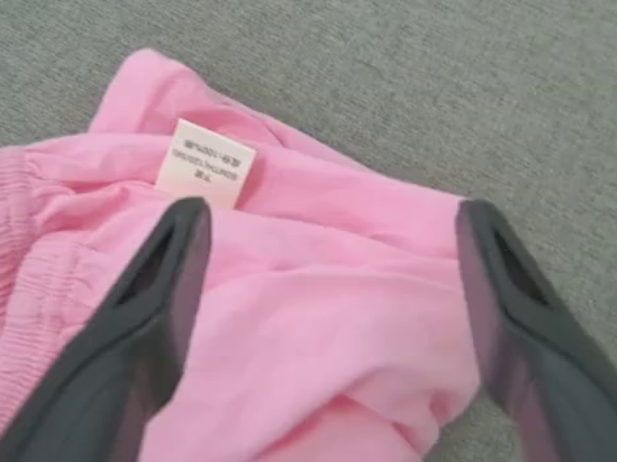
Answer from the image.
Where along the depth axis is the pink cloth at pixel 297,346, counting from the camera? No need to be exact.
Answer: That's 179 millimeters.
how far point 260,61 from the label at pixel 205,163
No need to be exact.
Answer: 67 millimeters or so.
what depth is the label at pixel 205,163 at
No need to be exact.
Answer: The depth is 204 millimeters.
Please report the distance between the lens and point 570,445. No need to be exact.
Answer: The depth is 69 millimeters.
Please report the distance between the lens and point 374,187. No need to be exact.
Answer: 213 millimeters.
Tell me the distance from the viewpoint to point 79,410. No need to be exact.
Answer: It's about 74 millimeters away.
